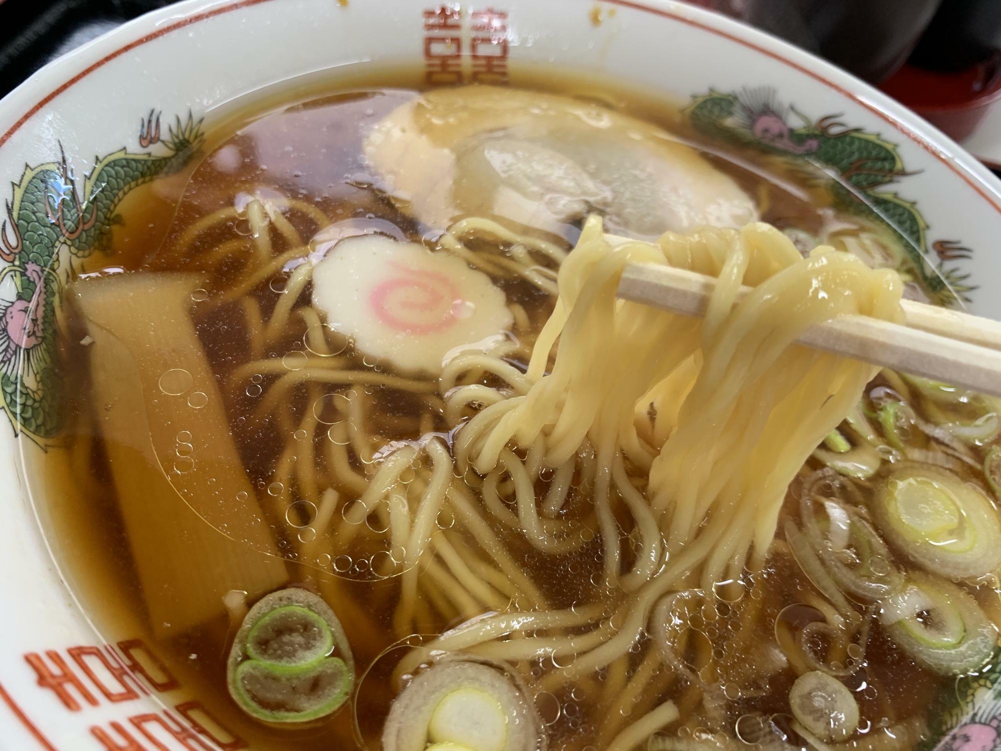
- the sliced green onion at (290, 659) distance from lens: 15 centimeters
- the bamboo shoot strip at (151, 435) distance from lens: 17 centimeters
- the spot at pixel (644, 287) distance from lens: 14 centimeters
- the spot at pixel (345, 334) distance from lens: 19 centimeters
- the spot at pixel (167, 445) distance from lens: 17 centimeters
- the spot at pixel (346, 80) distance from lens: 23 centimeters
